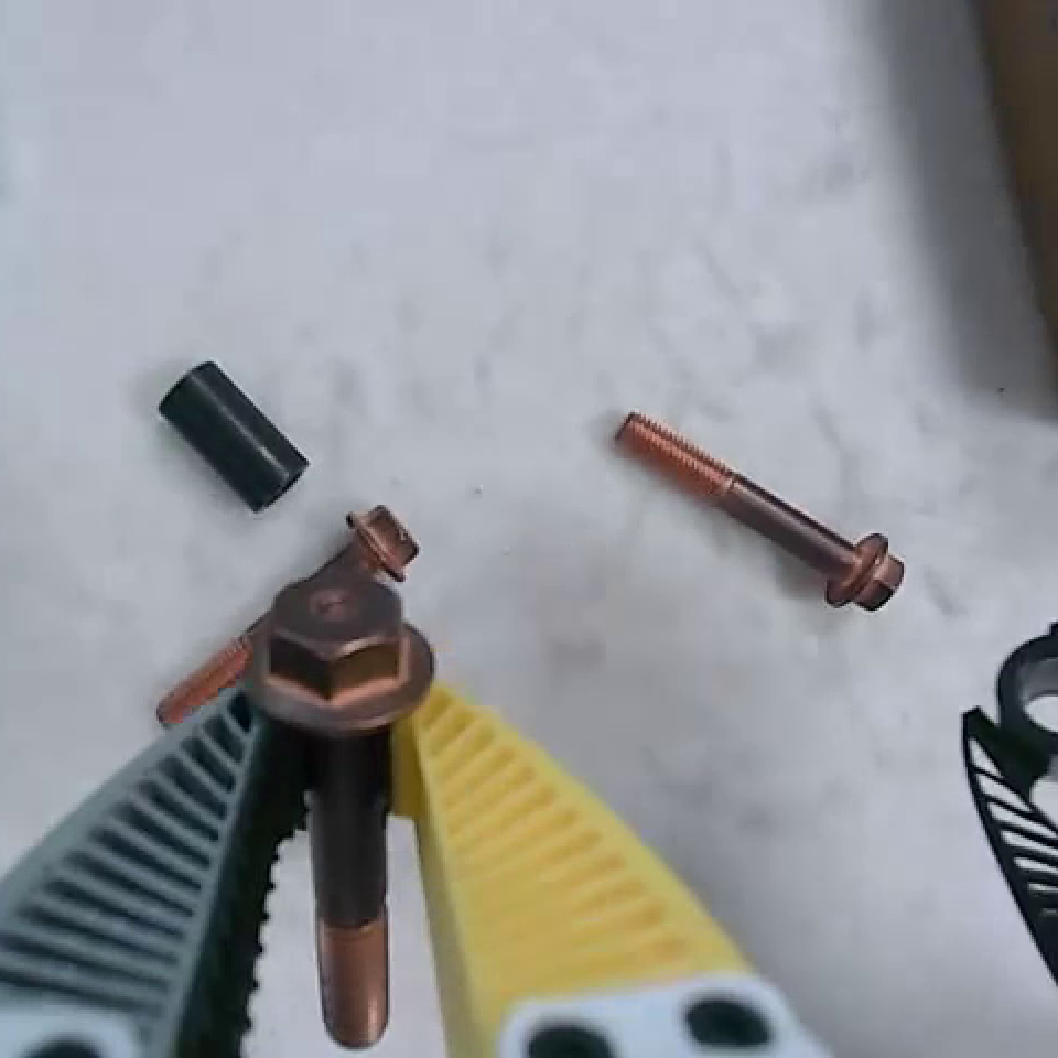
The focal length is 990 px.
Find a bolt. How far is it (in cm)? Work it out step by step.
Location: (862, 571)
Opposite edges: (662, 472), (897, 590)
Size in pixels = √((897 - 662)² + (590 - 472)²) = 263 px
Physical size ≈ 6.0 cm
Depth = focal length × physical size / size in pixels = 990 × 6.0 / 263 = 22.6 cm
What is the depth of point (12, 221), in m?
0.258
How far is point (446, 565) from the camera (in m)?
0.250
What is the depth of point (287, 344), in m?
0.255
